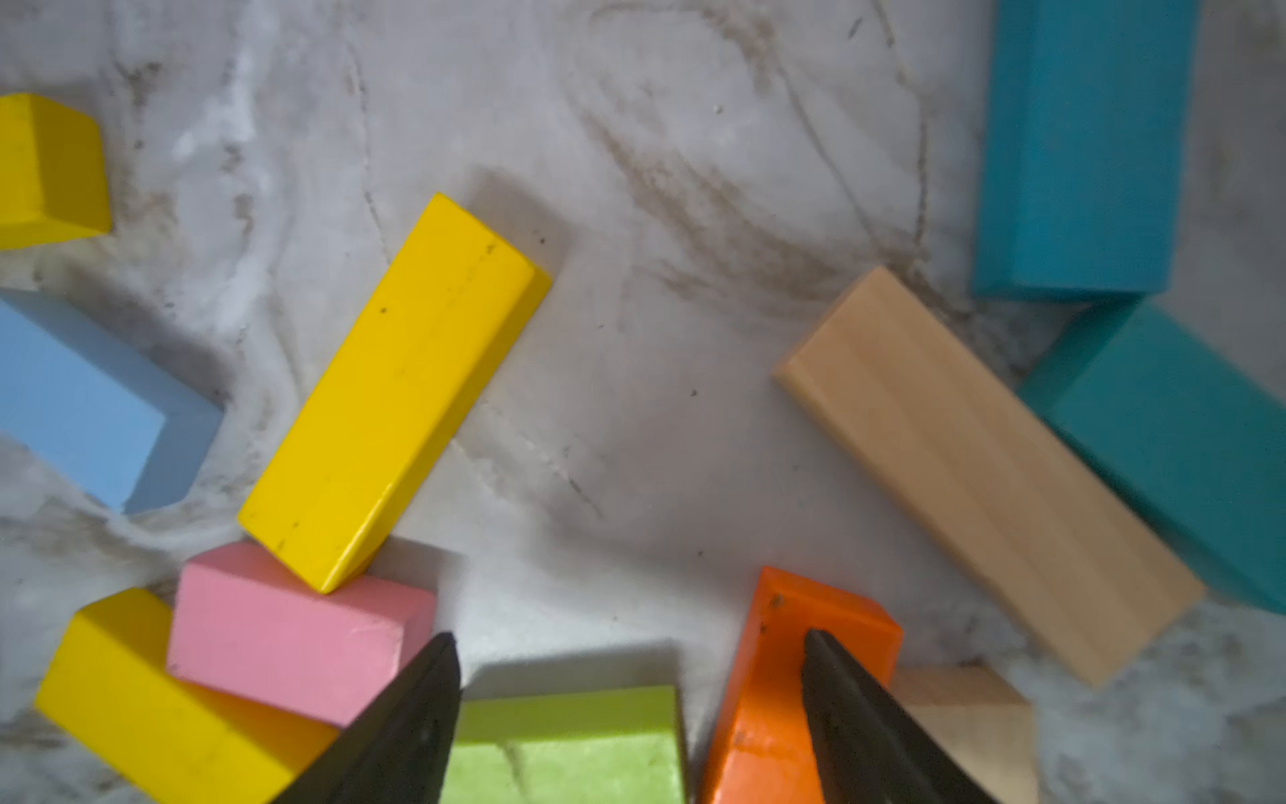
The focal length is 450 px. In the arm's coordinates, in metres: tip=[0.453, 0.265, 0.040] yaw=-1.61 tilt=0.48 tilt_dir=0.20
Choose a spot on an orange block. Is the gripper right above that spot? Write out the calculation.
Orange block: at (765, 686)
Spot straight below the gripper: (646, 612)
Gap right in the picture ≈ 0.027 m
Gap up in the picture ≈ -0.008 m
Picture right, in the arm's axes = (cos(yaw), sin(yaw)) = (cos(-1.61), sin(-1.61)) = (-0.039, -0.999)
Picture up, in the arm's axes = (-sin(yaw), cos(yaw)) = (0.999, -0.039)
Move = gap right × picture right + gap up × picture up = 0.027 × (-0.039, -0.999) + (-0.008) × (0.999, -0.039) = (-0.009, -0.027) m
Target = tip + move = (0.453, 0.265) + (-0.009, -0.027) = (0.444, 0.238) m
Length of the move = √((-0.009)² + (-0.027)²) = 0.028 m
Lined up (within 0.02 m)? 0.028 ≥ 0.02, so no
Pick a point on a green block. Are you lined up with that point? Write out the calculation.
Green block: at (564, 744)
Spot straight below the gripper: (646, 612)
Gap right in the picture ≈ -0.018 m
Gap up in the picture ≈ -0.024 m
Picture right, in the arm's axes = (cos(yaw), sin(yaw)) = (cos(-1.61), sin(-1.61)) = (-0.039, -0.999)
Picture up, in the arm's axes = (-sin(yaw), cos(yaw)) = (0.999, -0.039)
Move = gap right × picture right + gap up × picture up = -0.018 × (-0.039, -0.999) + (-0.024) × (0.999, -0.039) = (-0.023, 0.019) m
Target = tip + move = (0.453, 0.265) + (-0.023, 0.019) = (0.430, 0.284) m
Length of the move = √((-0.023)² + 0.019²) = 0.030 m
Lined up (within 0.02 m)? 0.030 ≥ 0.02, so no
